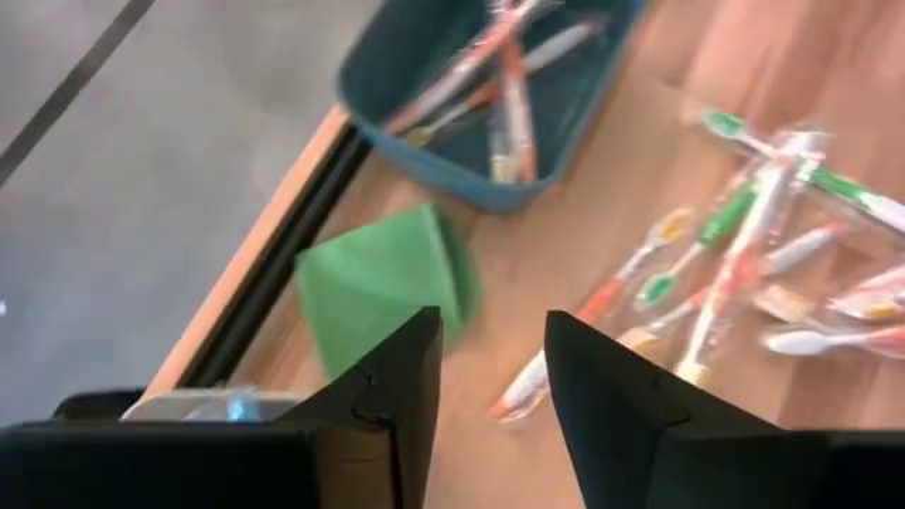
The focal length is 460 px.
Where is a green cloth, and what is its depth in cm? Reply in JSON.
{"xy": [378, 283], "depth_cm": 29.4}
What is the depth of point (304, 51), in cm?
137.1
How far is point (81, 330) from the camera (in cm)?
116.8
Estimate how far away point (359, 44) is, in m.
0.27
